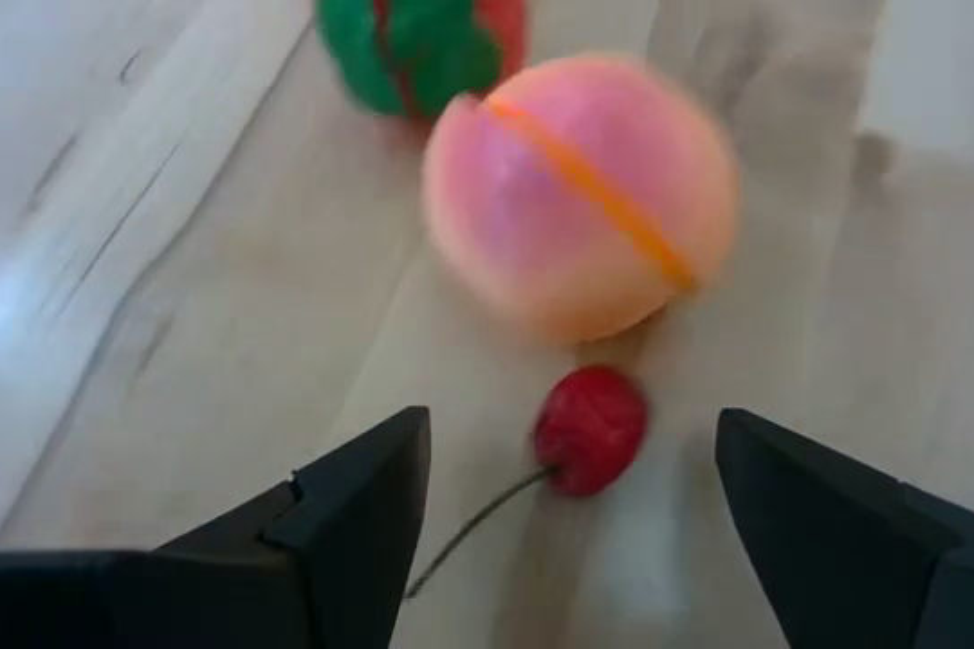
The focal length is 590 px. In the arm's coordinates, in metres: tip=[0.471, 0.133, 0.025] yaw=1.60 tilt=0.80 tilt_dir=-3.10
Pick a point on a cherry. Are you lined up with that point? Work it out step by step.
Cherry: at (592, 428)
Spot straight below the gripper: (576, 431)
Gap right in the picture ≈ 0.003 m
Gap up in the picture ≈ -0.001 m
Picture right, in the arm's axes = (cos(yaw), sin(yaw)) = (cos(1.60), sin(1.60)) = (-0.029, 1.000)
Picture up, in the arm's axes = (-sin(yaw), cos(yaw)) = (-1.000, -0.029)
Move = gap right × picture right + gap up × picture up = 0.003 × (-0.029, 1.000) + (-0.001) × (-1.000, -0.029) = (0.001, 0.003) m
New position = tip + move = (0.471, 0.133) + (0.001, 0.003) = (0.472, 0.136) m
Distance to move = √(0.001² + 0.003²) = 0.003 m
Lined up (within 0.02 m)? 0.003 < 0.02, so yes
